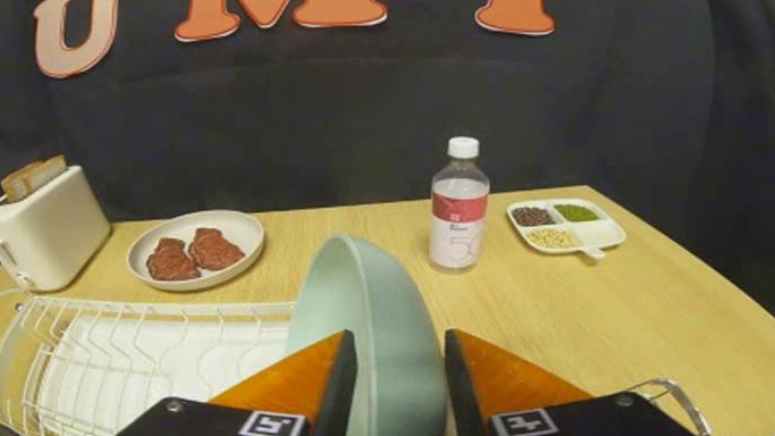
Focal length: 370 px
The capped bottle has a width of 6 centimetres.
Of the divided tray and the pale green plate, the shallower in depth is the pale green plate.
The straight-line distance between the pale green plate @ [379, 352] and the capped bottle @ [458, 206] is 27 centimetres.
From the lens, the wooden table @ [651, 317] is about 31 centimetres away.
